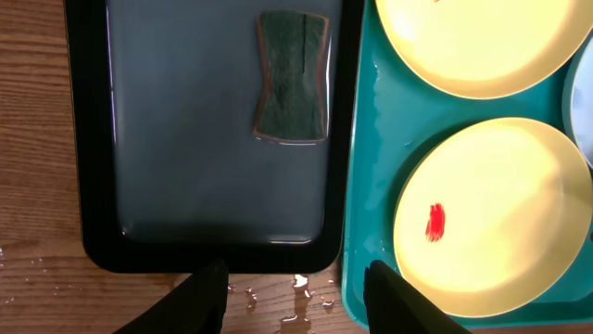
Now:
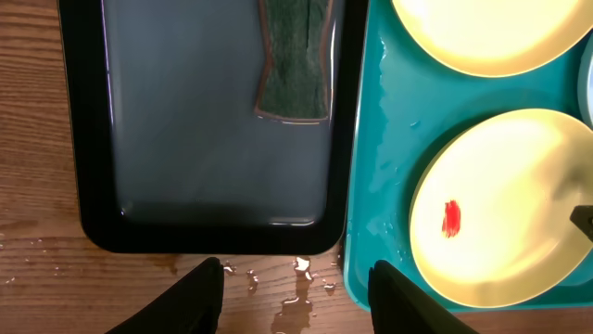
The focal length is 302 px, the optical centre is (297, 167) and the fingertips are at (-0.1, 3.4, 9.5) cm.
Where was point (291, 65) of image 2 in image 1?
[288, 90]
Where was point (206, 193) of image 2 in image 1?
[205, 212]
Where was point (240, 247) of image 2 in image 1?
[239, 265]
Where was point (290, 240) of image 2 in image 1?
[289, 257]
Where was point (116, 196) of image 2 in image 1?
[117, 213]
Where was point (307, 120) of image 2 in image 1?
[304, 141]
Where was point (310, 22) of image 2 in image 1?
[306, 49]
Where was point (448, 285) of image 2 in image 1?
[433, 291]
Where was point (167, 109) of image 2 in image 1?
[168, 130]
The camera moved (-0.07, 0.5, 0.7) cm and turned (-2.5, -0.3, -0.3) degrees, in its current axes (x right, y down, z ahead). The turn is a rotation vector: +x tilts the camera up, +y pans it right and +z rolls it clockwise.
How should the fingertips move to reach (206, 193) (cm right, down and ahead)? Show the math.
Match in image 1: (205, 212)
Lens distortion: small
With the camera's turn undone = (205, 212) rotated by (2.5, 0.3, 0.3) degrees = (207, 198)
Shift in y = 198 − 193 = 5 px, too small to triangulate
Depth by eye ≈ 24.7 cm
Right of the camera = (x − centre x) × depth / focal length = (206 − 297) × 24.7 / 302 = -7.4 cm
Down from the camera = (y − centre y) × depth / focal length = (193 − 167) × 24.7 / 302 = 2.1 cm
Offset = (right, down, depth) − fingertips = (-7.4, 2.1, 24.7) − (-0.1, 3.4, 9.5) = (-7.3, -1.3, 15.2) cm
Would closing now pinch that exact spot? no
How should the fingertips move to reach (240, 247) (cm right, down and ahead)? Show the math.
Match in image 1: (239, 265)
Lens distortion: small
With the camera's turn undone = (239, 265) rotated by (2.5, 0.3, 0.3) degrees = (241, 250)
Shift in y = 250 − 247 = 3 px, too small to triangulate
Depth by eye ≈ 23.5 cm
Right of the camera = (x − centre x) × depth / focal length = (240 − 297) × 23.5 / 302 = -4.4 cm
Down from the camera = (y − centre y) × depth / focal length = (247 − 167) × 23.5 / 302 = 6.2 cm
Offset = (right, down, depth) − fingertips = (-4.4, 6.2, 23.5) − (-0.1, 3.4, 9.5) = (-4.3, 2.8, 14.0) cm
Would closing now pinch that exact spot? no
